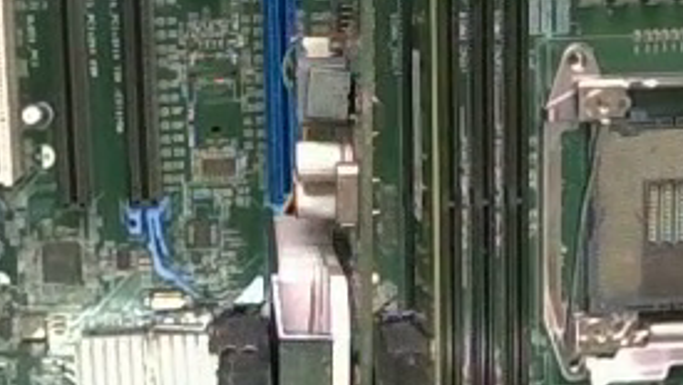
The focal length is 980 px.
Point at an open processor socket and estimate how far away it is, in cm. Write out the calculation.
Position in the image: (674, 209)
Edges: (668, 75), (668, 348)
Span in the image = 348 - 75 = 273 px
Actual span ≈ 8.2 cm
Depth = focal length · actual span / span in the image = 980 · 8.2 / 273 = 29.4 cm
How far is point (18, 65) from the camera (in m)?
0.282
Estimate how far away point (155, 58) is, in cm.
28.4
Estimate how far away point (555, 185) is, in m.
0.291
